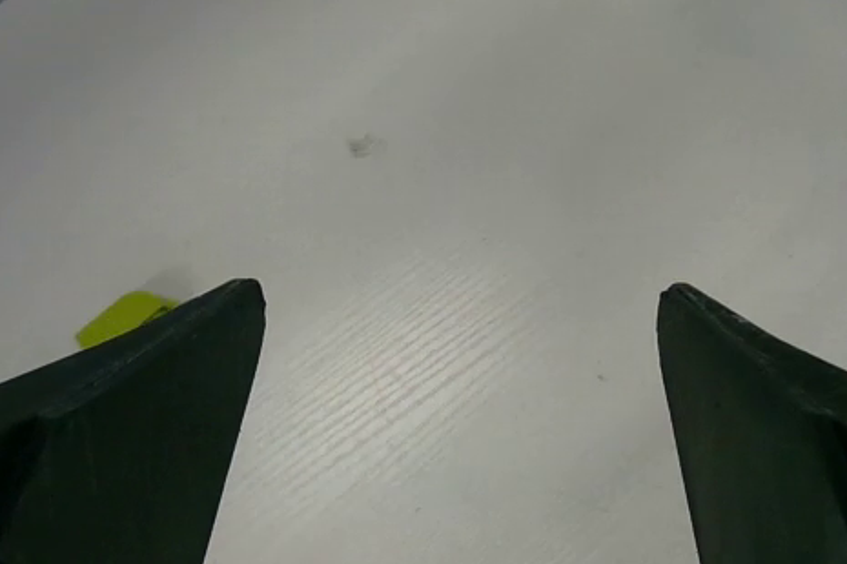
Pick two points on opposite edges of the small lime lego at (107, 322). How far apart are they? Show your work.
True size ≈ 4.7 cm
Endpoints: (77, 338), (161, 296)
Size in the image = √((161 − 77)² + (338 − 296)²) = 94 px
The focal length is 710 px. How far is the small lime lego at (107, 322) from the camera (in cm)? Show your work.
Distance = focal length × true size / size in the image = 710 × 4.7 / 94 = 35.5 cm
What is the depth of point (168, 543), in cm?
10.7
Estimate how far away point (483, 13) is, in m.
0.402
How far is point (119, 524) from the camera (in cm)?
9.3
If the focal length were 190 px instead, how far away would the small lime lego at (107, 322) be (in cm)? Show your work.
Distance = focal length × true size / size in the image = 190 × 4.7 / 94 = 9.5 cm
